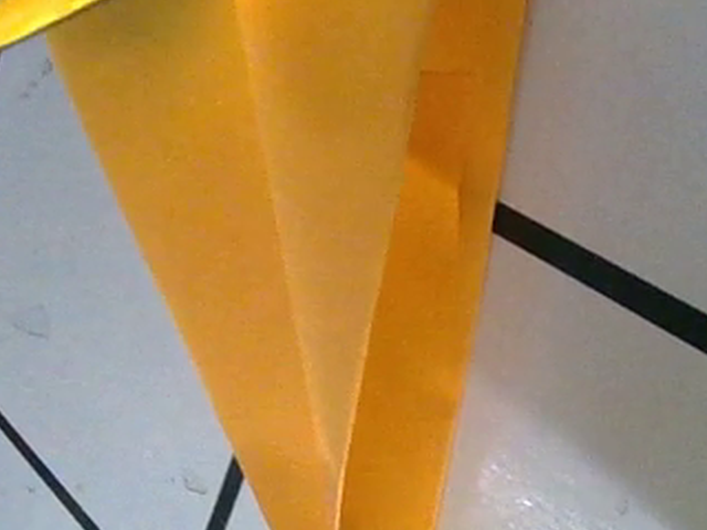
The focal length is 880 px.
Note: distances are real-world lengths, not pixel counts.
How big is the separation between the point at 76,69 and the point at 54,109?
0.02 meters

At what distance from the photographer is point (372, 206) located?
0.12 metres

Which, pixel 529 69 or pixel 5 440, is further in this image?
pixel 5 440

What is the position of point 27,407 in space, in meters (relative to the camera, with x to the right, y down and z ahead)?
(-0.073, 0.032, 0.189)

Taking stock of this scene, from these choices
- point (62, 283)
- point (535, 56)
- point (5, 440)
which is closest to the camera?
point (535, 56)

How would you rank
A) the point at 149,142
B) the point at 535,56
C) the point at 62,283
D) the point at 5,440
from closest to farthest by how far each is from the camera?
the point at 535,56, the point at 149,142, the point at 62,283, the point at 5,440

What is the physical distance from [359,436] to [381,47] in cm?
5.3

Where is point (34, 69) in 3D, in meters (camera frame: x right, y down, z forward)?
(-0.066, -0.041, 0.176)

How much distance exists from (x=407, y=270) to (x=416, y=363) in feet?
0.04

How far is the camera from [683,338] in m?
0.10

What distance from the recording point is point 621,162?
10.4 cm

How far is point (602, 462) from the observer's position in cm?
10.9

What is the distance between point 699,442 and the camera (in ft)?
0.34

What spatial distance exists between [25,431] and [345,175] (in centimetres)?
11.4

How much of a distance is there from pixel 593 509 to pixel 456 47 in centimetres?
6.0

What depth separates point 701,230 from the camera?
3.94 inches

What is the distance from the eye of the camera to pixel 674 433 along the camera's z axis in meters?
0.10

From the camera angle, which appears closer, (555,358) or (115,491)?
(555,358)

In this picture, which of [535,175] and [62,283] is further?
[62,283]

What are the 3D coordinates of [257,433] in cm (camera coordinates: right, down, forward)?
(-1.6, 2.7, 14.1)

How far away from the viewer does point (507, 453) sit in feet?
0.38

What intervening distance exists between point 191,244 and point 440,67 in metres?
0.06

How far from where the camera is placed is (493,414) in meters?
0.12
